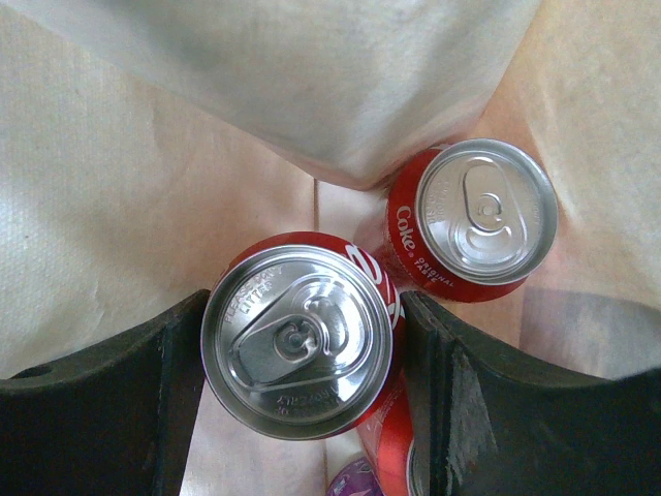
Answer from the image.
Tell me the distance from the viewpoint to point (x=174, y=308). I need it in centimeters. 12.1 centimeters
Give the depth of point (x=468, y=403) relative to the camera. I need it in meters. 0.084 meters
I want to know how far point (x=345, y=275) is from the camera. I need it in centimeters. 11.6 centimeters
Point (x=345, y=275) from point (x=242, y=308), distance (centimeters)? 3.1 centimeters
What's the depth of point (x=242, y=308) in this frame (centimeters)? 11.6 centimeters
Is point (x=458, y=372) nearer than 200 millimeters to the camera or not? Yes
